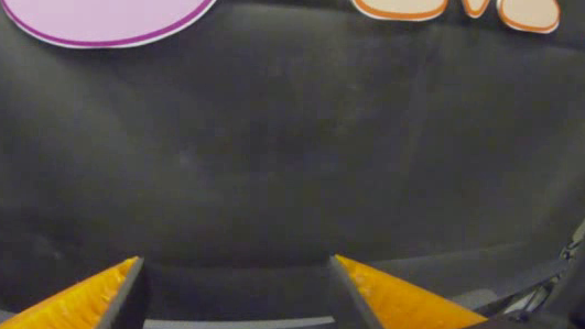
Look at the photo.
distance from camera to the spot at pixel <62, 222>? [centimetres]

around 30.8 cm

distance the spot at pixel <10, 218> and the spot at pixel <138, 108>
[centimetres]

around 21.9 cm

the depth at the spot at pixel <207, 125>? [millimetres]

around 279 mm

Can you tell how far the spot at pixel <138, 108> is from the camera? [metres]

around 0.261 m

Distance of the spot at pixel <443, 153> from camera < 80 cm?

yes

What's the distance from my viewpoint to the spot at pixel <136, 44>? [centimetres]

around 23.2 cm

